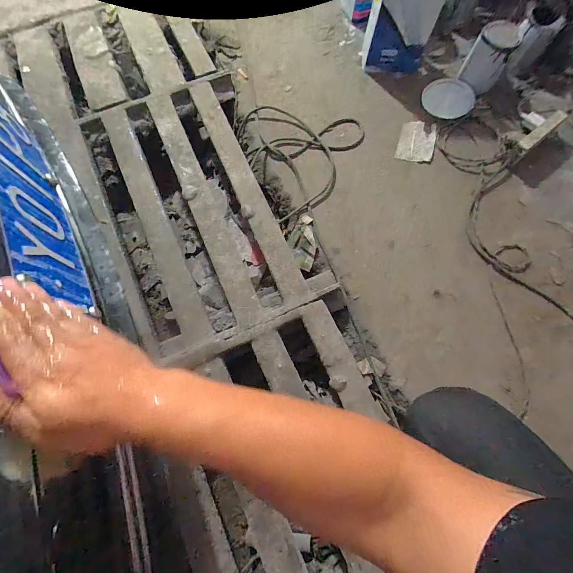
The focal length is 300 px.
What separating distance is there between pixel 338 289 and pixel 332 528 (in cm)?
57.7

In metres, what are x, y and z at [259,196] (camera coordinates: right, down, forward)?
(-0.068, -0.230, 0.772)

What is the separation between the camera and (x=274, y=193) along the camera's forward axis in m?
0.881

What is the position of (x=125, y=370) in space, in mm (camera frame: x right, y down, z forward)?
(-127, 67, 238)

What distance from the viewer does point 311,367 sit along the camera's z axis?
0.767 m

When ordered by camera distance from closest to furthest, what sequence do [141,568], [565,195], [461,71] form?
[141,568] < [565,195] < [461,71]

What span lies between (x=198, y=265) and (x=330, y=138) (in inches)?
21.04

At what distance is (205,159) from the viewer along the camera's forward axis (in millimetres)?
1003

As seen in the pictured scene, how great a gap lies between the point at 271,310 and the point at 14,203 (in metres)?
0.470

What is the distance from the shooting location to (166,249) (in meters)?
0.737

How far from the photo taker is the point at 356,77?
0.946m

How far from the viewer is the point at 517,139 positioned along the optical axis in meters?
0.802

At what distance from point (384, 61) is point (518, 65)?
39.4 cm

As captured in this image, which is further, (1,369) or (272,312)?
(272,312)

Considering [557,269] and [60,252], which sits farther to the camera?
[557,269]

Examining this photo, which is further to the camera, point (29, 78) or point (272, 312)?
point (29, 78)

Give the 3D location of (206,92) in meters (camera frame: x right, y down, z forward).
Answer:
(-0.237, -0.574, 0.894)

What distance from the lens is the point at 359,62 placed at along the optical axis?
95.2cm

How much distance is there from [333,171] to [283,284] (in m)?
0.365

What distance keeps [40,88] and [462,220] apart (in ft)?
4.141

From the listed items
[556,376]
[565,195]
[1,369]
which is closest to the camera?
[1,369]

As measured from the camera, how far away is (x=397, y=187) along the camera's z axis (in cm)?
81.7

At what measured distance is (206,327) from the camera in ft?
2.267
